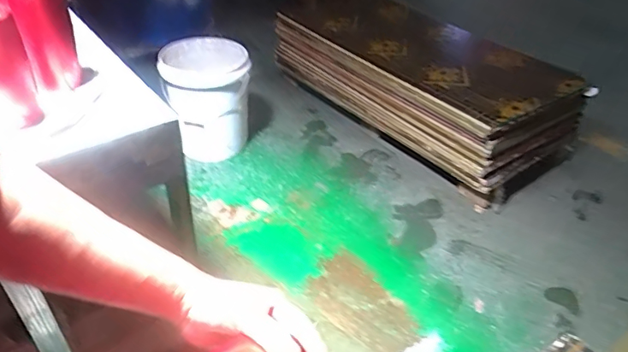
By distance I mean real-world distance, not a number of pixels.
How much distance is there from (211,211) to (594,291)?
117.8 cm

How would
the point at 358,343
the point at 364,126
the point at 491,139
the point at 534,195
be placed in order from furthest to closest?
the point at 364,126, the point at 534,195, the point at 491,139, the point at 358,343

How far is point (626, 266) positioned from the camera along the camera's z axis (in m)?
1.50

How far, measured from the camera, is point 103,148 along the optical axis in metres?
0.74

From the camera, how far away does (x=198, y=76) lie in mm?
1694

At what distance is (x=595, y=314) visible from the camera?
135.0 centimetres

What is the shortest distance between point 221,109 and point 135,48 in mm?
663

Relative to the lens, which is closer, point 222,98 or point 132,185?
point 132,185

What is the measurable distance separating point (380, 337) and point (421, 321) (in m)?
0.17

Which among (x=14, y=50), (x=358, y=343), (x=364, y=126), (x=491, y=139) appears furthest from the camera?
(x=364, y=126)

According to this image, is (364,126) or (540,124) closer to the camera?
(540,124)

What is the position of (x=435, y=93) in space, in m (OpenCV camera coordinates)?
(0.401, -0.272, 1.637)

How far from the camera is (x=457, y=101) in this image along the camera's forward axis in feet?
5.22

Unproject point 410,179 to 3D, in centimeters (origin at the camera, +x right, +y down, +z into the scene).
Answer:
(34.6, 1.4, 178.8)

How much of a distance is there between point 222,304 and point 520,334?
1.13 metres

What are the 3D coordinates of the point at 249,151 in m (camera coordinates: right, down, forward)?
(-0.245, -0.092, 1.886)

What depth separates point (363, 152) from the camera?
193.2 cm

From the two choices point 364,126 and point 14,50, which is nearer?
point 14,50

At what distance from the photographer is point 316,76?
2.08 meters

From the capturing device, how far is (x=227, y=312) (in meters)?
0.43

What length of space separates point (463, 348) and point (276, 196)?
0.76 metres

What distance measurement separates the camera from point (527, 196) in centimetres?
174.5

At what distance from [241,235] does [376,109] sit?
0.69 m
